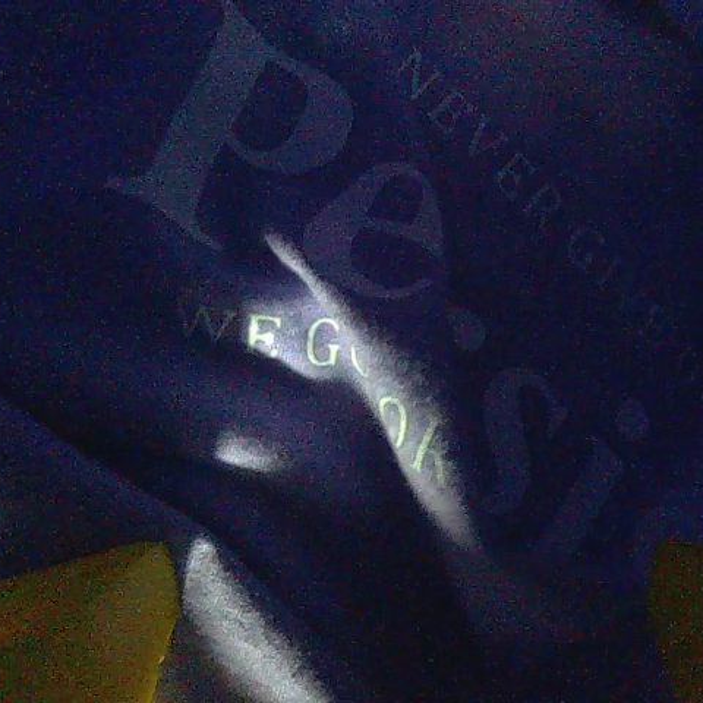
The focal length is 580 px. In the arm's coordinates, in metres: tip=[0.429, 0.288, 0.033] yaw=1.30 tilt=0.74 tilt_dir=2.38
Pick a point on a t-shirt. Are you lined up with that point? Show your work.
T-shirt: at (413, 311)
Where the gripper would land if lowered vertically: (376, 556)
Gap right in the picture ≈ 0.008 m
Gap up in the picture ≈ 0.048 m
Picture right, in the arm's axes = (cos(yaw), sin(yaw)) = (cos(1.30), sin(1.30)) = (0.267, 0.964)
Picture up, in the arm's axes = (-sin(yaw), cos(yaw)) = (-0.964, 0.267)
Move = gap right * picture right + gap up * picture up = 0.008 * (0.267, 0.964) + 0.048 * (-0.964, 0.267) = (-0.044, 0.021) m
Goal = tip + move = (0.429, 0.288) + (-0.044, 0.021) = (0.385, 0.309) m
Length of the move = sqrt((-0.044)^2 + 0.021^2) = 0.049 m
Lined up (within 0.02 m)? 0.049 >= 0.02, so no
